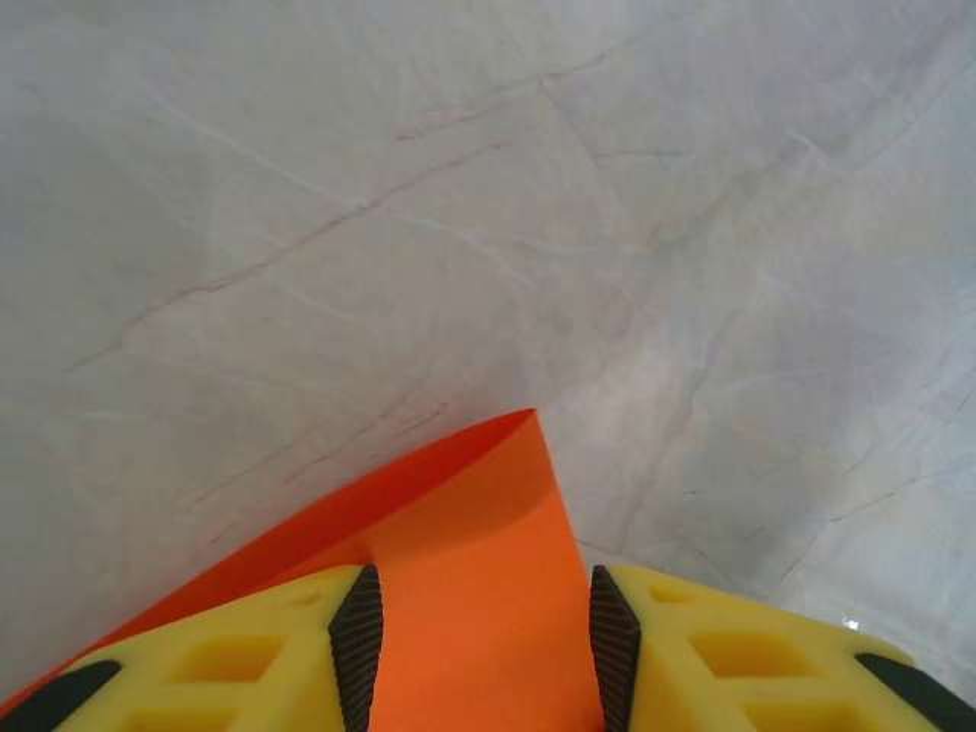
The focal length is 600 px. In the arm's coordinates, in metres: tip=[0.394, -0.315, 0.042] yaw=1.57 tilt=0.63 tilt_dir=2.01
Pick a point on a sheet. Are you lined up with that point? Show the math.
Sheet: pixel (475, 580)
Going straight down, the gripper lands at: (427, 546)
Gap right in the picture ≈ 0.010 m
Gap up in the picture ≈ -0.010 m
Picture right, in the arm's axes = (cos(yaw), sin(yaw)) = (cos(1.57), sin(1.57)) = (0.001, 1.000)
Picture up, in the arm's axes = (-sin(yaw), cos(yaw)) = (-1.000, 0.001)
Move = gap right × picture right + gap up × picture up = 0.010 × (0.001, 1.000) + (-0.010) × (-1.000, 0.001) = (0.010, 0.010) m
Target = tip + move = (0.394, -0.315) + (0.010, 0.010) = (0.404, -0.305) m
Distance to move = √(0.010² + 0.010²) = 0.014 m
Lined up (within 0.02 m)? 0.014 < 0.02, so yes
